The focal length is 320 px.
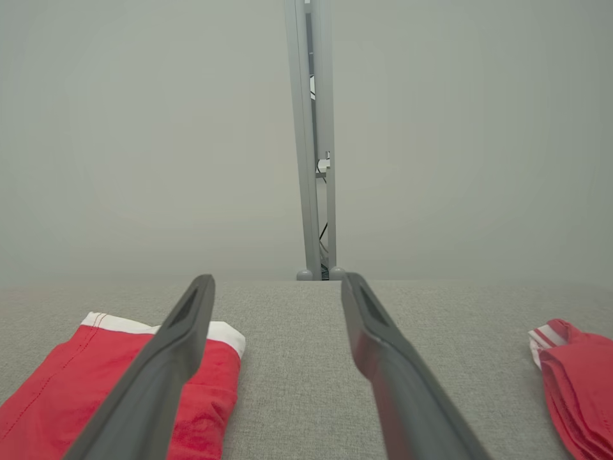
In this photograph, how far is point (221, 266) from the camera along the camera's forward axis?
2.397 ft

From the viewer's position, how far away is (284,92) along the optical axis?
2.012 feet

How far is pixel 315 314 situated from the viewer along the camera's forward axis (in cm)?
35.2

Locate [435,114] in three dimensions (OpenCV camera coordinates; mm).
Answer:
(233, -209, 614)

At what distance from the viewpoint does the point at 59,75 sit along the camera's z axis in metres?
0.604

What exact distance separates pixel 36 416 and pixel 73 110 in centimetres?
66.7

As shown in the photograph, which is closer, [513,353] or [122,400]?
[122,400]

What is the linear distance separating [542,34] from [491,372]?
1.897 feet

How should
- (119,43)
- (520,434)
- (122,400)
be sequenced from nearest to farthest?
(122,400), (520,434), (119,43)

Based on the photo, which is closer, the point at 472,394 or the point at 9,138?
the point at 472,394

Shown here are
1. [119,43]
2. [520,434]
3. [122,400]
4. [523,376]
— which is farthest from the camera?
[119,43]

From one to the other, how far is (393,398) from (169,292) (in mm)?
432

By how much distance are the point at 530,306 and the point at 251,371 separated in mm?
306

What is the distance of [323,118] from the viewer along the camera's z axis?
633mm

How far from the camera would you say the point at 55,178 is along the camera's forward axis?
0.676 metres

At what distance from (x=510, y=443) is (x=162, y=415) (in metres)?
0.236

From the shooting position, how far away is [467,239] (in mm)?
683

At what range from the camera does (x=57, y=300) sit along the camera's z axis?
44.2 centimetres

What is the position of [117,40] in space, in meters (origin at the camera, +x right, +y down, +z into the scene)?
(-0.359, -0.362, 0.584)

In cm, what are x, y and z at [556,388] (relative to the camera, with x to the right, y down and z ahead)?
(17.5, 11.1, 22.4)

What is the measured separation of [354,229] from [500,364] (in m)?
0.449

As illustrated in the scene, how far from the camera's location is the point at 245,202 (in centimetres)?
68.1

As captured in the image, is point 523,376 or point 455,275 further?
point 455,275
